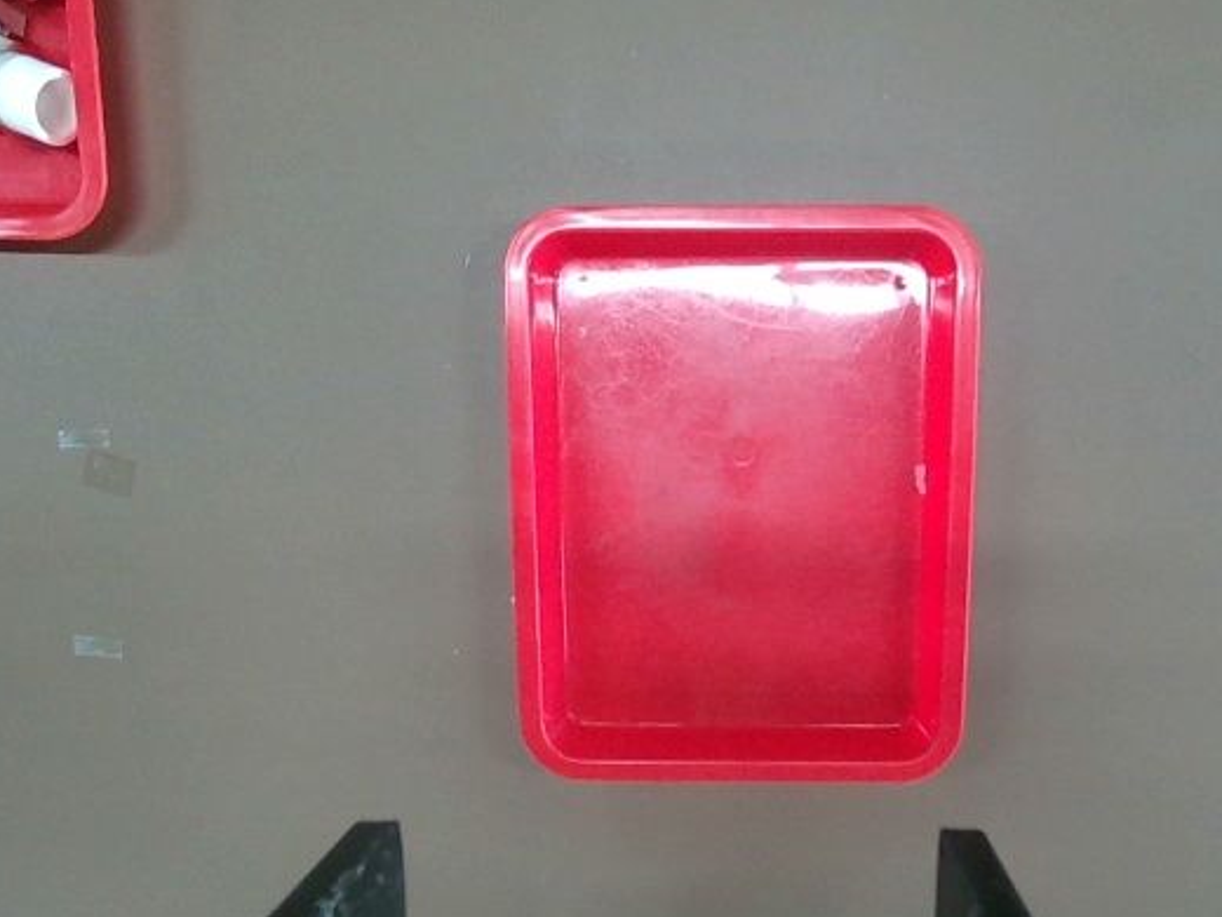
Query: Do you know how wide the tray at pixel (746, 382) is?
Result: 26.4 centimetres
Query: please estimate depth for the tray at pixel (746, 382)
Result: 54.0 centimetres
